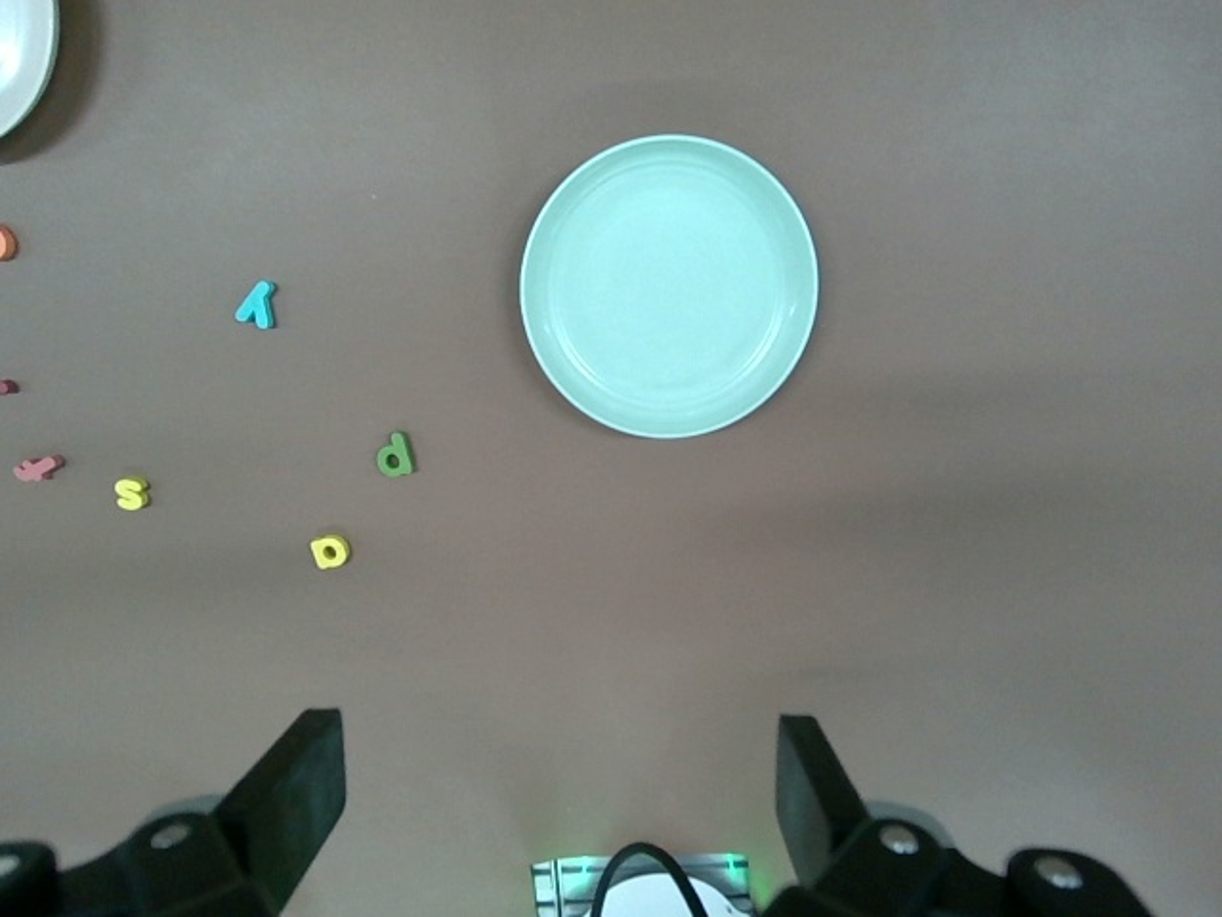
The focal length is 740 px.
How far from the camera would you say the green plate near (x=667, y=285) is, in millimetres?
513 mm

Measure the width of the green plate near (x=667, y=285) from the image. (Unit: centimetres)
20.0 cm

